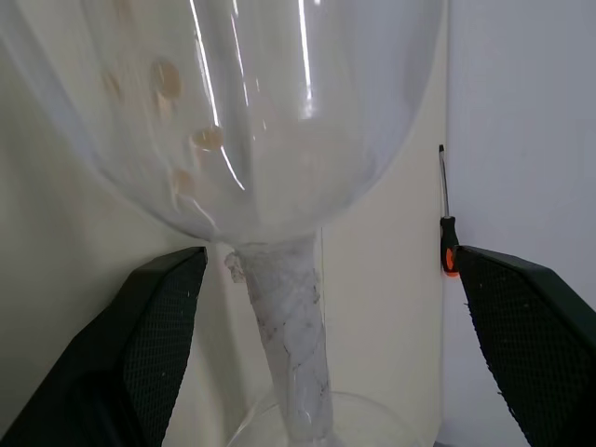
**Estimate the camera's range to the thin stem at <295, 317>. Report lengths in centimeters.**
10.8 cm

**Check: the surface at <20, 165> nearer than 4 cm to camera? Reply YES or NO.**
NO

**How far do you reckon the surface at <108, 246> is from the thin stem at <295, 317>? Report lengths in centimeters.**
5.4 cm

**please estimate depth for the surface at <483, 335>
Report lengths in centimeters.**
8.5 cm

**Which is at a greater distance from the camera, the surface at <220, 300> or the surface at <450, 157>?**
the surface at <450, 157>

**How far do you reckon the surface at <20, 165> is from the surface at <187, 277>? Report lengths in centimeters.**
3.9 cm

